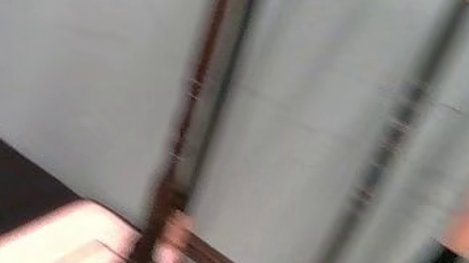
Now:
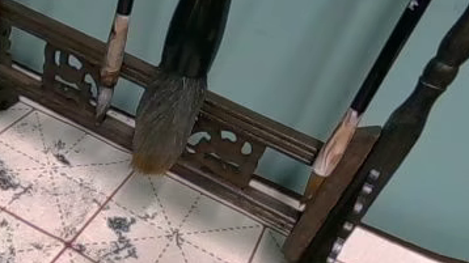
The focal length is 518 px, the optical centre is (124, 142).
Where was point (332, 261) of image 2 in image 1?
out of view
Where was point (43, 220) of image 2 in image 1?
out of view
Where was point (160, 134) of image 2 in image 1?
out of view
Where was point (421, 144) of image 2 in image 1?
out of view
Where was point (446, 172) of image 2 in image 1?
out of view
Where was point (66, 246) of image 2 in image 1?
out of view
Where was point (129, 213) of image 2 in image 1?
out of view
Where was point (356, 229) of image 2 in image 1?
out of view
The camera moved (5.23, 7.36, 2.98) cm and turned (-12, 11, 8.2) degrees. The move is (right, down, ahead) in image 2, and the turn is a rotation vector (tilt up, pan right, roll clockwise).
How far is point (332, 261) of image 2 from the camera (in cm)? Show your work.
Same point in image 1: out of view, so can't triangulate
Depth by eye ~ 25.4 cm
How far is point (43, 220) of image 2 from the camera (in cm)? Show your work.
Same point in image 1: out of view, so can't triangulate
Depth by eye ~ 32.3 cm
